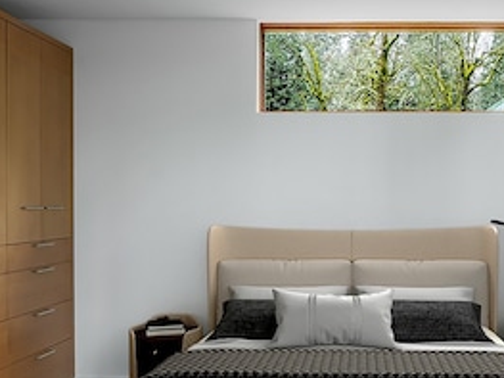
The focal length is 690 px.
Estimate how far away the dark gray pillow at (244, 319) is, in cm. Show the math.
Opposite edges: (214, 328), (276, 329)
True span ≈ 33.6 cm
Apparent span = √((276 - 214)² + (329 - 328)²) = 62 px
Distance = focal length · true span / apparent span = 690 · 33.6 / 62 = 373.9 cm
